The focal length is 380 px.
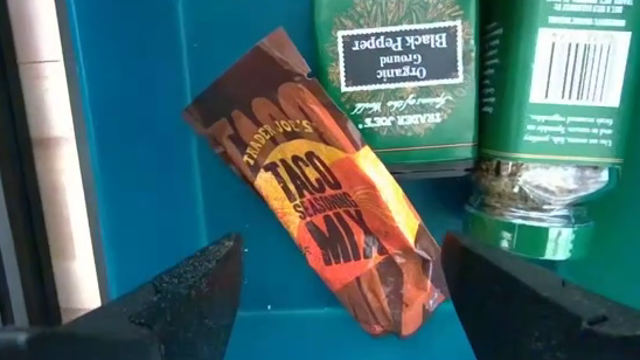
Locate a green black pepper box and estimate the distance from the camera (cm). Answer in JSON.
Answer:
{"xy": [400, 61], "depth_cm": 13.6}

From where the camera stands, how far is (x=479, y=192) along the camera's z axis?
15.4 cm

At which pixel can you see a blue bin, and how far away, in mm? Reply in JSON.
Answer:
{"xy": [166, 105], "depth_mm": 163}

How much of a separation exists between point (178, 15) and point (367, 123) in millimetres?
102

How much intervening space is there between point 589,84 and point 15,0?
240 mm

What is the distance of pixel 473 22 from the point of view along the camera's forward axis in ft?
0.43

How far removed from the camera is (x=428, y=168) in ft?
0.47

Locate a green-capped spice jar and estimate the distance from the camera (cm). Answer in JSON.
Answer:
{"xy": [551, 105], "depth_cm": 13.0}

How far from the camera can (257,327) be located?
7.31 inches

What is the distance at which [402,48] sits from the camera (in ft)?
0.44

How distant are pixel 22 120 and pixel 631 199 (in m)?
0.26

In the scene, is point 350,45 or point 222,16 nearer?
point 350,45

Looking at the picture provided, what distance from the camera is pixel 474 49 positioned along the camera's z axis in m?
0.13

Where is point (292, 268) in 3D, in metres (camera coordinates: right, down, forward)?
(-0.014, 0.045, 0.193)

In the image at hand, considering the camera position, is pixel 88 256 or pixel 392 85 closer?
pixel 392 85

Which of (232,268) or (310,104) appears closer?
(232,268)

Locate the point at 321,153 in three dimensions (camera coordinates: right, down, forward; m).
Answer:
(0.001, -0.010, 0.140)

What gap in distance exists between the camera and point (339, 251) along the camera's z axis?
15.2 centimetres

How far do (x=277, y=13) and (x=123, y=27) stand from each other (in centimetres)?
6.5

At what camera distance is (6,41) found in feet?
0.55
